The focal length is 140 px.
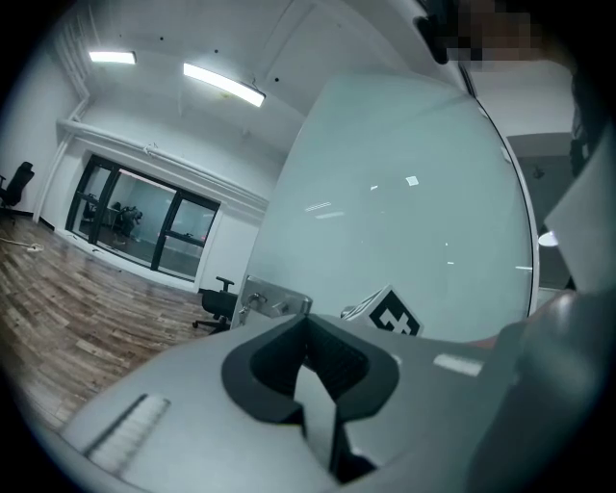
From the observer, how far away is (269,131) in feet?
7.004

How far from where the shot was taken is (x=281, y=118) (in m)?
1.867

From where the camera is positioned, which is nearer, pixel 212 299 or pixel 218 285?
pixel 212 299

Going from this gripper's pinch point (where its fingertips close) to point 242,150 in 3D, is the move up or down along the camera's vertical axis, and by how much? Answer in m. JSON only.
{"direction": "up", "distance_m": 1.711}

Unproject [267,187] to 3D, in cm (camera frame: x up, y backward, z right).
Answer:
(104.3, -250.2, -76.3)

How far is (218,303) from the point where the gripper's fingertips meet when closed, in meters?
1.346

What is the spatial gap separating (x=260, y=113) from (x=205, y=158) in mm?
1134

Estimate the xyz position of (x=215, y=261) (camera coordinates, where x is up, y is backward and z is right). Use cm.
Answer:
(-29.0, -218.8, -157.4)

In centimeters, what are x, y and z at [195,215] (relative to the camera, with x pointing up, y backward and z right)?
(51.5, -217.3, -200.1)

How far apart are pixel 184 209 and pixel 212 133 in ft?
4.581

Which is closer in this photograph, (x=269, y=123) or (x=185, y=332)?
(x=185, y=332)

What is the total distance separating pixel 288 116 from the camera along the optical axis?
1.801m

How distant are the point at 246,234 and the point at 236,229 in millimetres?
202

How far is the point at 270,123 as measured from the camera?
1.969m

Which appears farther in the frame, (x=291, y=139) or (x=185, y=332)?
(x=291, y=139)

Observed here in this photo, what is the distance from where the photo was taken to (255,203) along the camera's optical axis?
2418mm

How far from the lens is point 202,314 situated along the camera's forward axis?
145.4cm

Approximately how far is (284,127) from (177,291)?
3.109 meters

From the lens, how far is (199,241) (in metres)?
2.229

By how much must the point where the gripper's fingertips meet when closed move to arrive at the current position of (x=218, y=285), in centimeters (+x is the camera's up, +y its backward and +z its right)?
(-65.2, -208.2, -155.3)

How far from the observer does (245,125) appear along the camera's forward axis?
6.590 feet

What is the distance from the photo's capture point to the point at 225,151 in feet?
6.634

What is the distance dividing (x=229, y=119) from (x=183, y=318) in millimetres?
3045

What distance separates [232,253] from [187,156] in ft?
5.827
